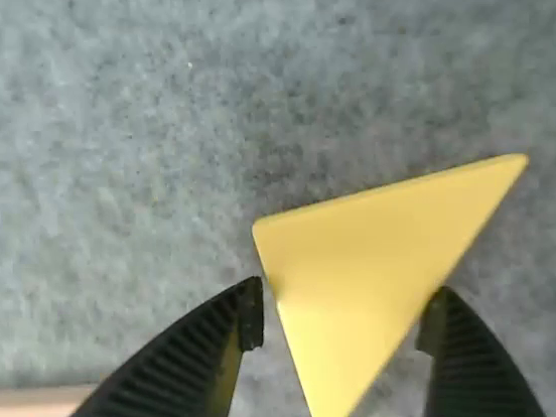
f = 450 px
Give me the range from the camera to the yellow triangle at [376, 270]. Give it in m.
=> approx. 0.117 metres
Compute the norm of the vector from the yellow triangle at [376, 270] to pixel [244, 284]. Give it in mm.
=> approx. 34 millimetres
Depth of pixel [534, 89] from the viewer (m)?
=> approx. 0.112 metres
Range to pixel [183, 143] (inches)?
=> approx. 4.9 inches
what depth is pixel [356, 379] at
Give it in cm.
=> approx. 12.3 centimetres
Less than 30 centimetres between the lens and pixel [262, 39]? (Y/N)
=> Y
